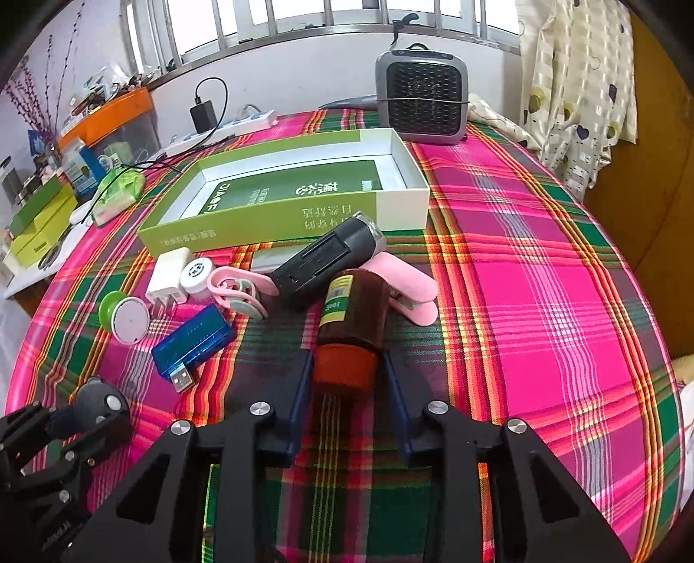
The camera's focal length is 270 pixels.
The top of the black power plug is 9 cm above the tabletop.
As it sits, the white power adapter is 2 cm tall.
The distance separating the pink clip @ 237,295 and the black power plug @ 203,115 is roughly 50 cm.
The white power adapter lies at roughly 15 cm from the camera.
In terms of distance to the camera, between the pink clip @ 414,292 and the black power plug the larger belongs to the black power plug.
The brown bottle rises 3 cm from the tabletop.
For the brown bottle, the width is 3 cm.
